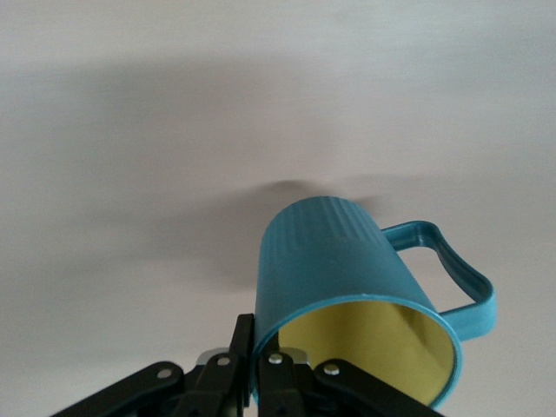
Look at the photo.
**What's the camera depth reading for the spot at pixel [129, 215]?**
about 25.0 cm

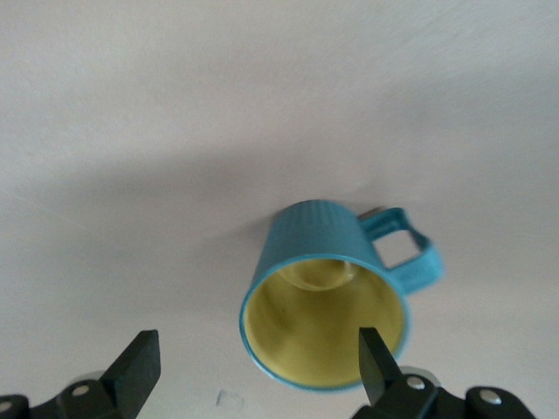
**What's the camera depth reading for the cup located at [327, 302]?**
about 24.7 cm

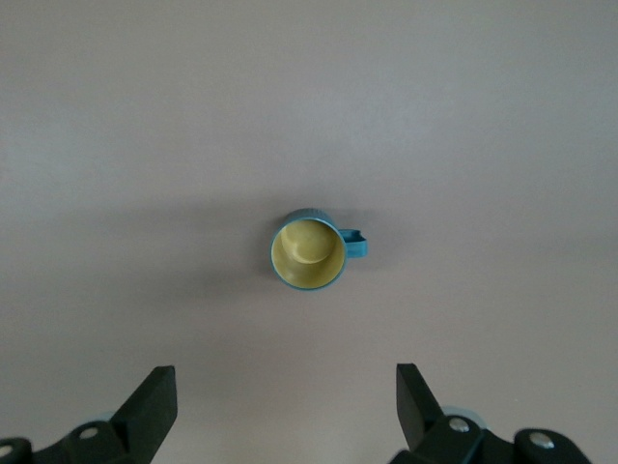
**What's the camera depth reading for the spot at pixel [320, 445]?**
about 55.8 cm

